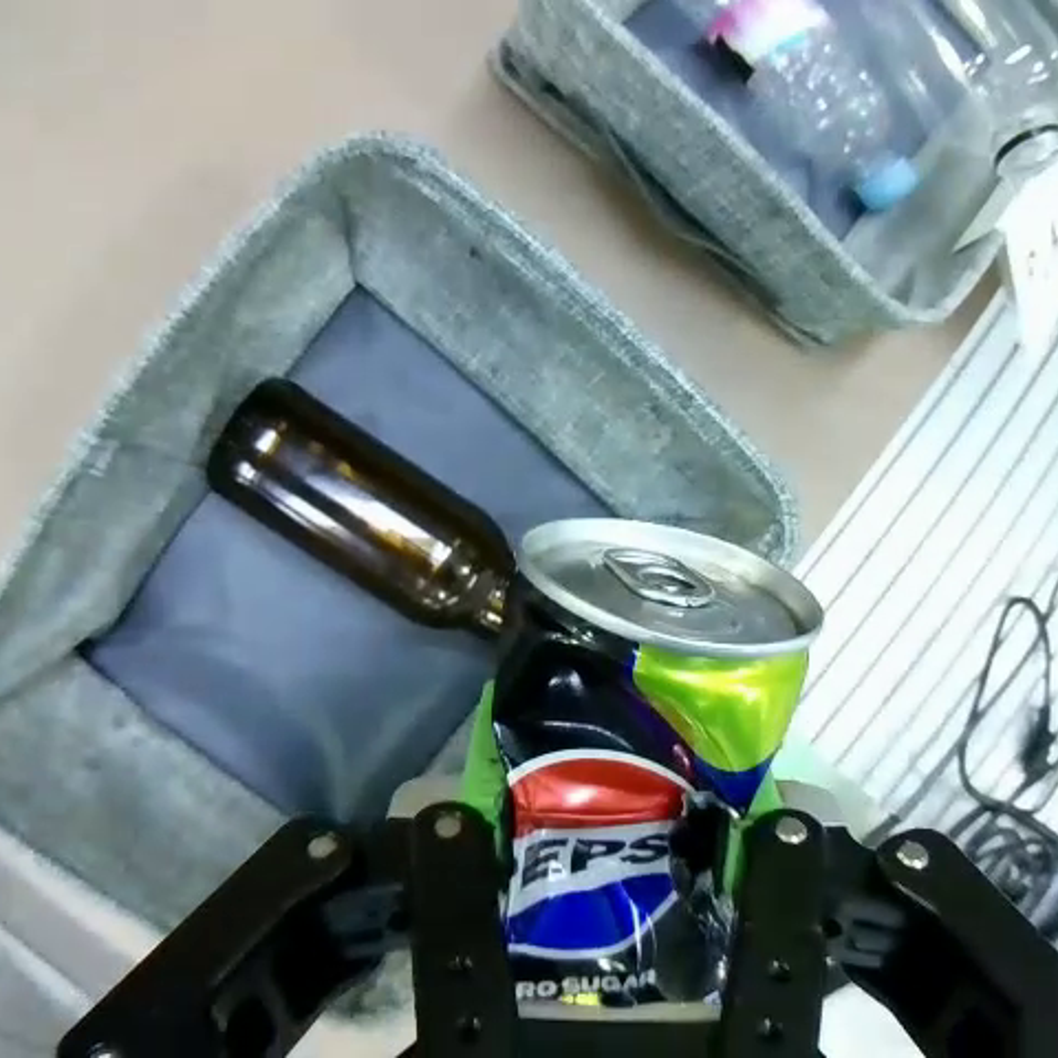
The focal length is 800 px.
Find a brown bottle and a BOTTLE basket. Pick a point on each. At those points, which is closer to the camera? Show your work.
Brown bottle: pixel (353, 514), depth ~ 30.2 cm
BOTTLE basket: pixel (146, 397), depth ~ 23.5 cm
Compare the depths: 23.5 < 30.2
Closer: BOTTLE basket
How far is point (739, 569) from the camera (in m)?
0.139
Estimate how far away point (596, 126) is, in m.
0.312
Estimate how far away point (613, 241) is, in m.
0.357
